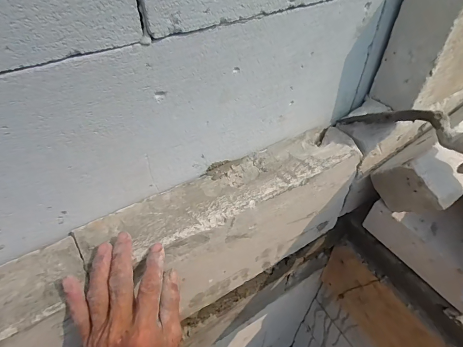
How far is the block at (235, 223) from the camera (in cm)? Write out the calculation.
Opposite edges: (84, 264), (357, 146)
Real size ≈ 43.9 cm
Size in pixels = √((357 − 84)² + (264 − 146)²) = 297 px
Focal length ≈ 300 px
Depth = focal length × real size ÷ size in pixels = 300 × 43.9 ÷ 297 = 44.3 cm
